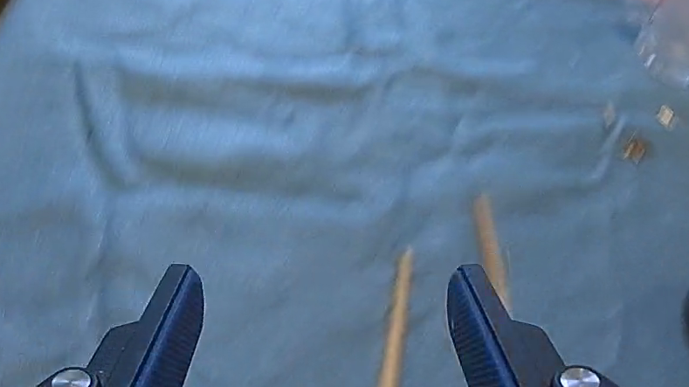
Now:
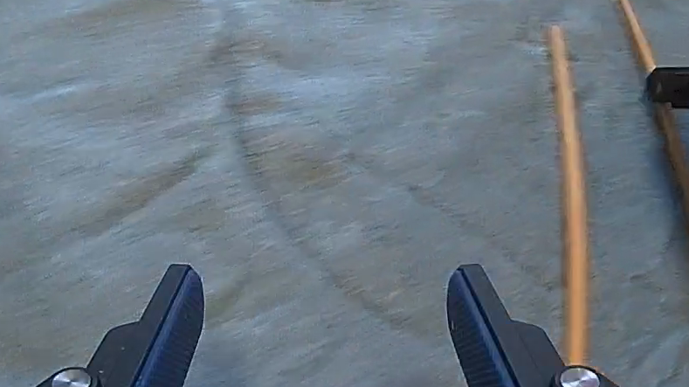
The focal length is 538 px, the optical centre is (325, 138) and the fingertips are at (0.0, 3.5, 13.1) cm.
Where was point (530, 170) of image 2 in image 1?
out of view
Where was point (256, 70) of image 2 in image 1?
[120, 287]
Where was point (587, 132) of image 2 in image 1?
[411, 356]
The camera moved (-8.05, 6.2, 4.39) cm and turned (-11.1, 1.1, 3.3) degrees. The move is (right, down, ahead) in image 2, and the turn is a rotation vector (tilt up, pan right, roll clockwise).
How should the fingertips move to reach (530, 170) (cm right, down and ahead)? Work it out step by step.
In image 1: out of view, so can't triangulate
Depth by eye ≈ 22.6 cm
Right of the camera ≈ 9.1 cm
Down from the camera ≈ 1.4 cm
From the fingertips = (right, down, depth) - fingertips = (9.1, 1.4, 22.6) - (0.0, 3.5, 13.1) = (9.1, -2.1, 9.5) cm
Is that point where the fingertips would close? no
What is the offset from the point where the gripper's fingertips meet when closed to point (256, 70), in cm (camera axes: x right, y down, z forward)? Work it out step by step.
In image 1: (120, 287)
Lens distortion: too large to triangulate
Depth by eye ≈ 22.8 cm
Right of the camera = (x - centre x) · depth / focal length = (256 - 325) · 22.8 / 538 = -2.9 cm
Down from the camera = (y - centre y) · depth / focal length = (70 - 138) · 22.8 / 538 = -2.9 cm
From the fingertips = (right, down, depth) - fingertips = (-2.9, -2.9, 22.8) - (0.0, 3.5, 13.1) = (-2.9, -6.4, 9.7) cm
Is that point where the fingertips would close? no
